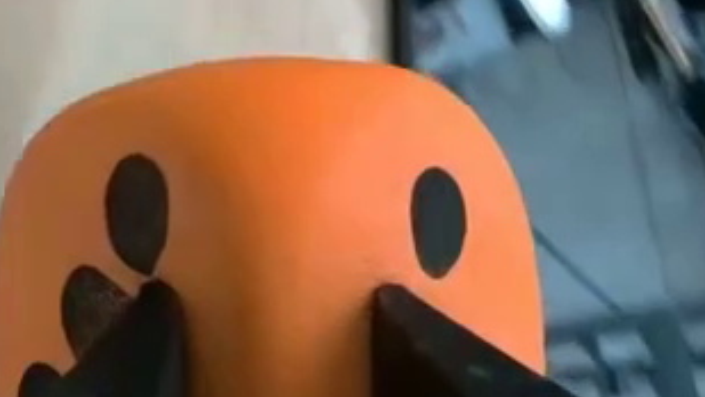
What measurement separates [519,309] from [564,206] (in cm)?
360.5

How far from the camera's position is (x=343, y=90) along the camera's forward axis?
11.1 cm

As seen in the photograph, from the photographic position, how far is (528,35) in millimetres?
2187

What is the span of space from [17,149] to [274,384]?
25.0cm

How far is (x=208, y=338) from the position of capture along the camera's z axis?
9.4 cm

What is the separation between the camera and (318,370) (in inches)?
3.79

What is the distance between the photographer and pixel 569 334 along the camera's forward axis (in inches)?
109.64

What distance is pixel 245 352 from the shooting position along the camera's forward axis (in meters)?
0.093

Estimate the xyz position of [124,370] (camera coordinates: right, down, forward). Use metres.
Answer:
(-0.023, 0.018, 0.073)

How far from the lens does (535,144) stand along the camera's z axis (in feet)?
11.640

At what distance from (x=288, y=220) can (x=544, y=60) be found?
4122mm

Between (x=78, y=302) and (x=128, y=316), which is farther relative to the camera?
(x=78, y=302)

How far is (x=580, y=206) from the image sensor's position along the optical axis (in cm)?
382.7

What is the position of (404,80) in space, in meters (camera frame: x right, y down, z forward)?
(0.008, -0.019, 0.122)

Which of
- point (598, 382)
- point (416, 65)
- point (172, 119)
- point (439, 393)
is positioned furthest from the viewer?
point (598, 382)

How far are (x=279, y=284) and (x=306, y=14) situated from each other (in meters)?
0.475

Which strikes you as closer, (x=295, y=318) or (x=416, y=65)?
(x=295, y=318)

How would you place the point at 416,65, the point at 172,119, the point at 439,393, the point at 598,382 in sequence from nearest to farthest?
the point at 439,393 → the point at 172,119 → the point at 416,65 → the point at 598,382

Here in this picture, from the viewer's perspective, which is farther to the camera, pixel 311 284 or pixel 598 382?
pixel 598 382

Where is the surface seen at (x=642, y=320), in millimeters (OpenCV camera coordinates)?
(911, 393, 2598)

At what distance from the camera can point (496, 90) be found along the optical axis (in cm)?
335.6

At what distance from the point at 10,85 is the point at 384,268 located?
0.259m
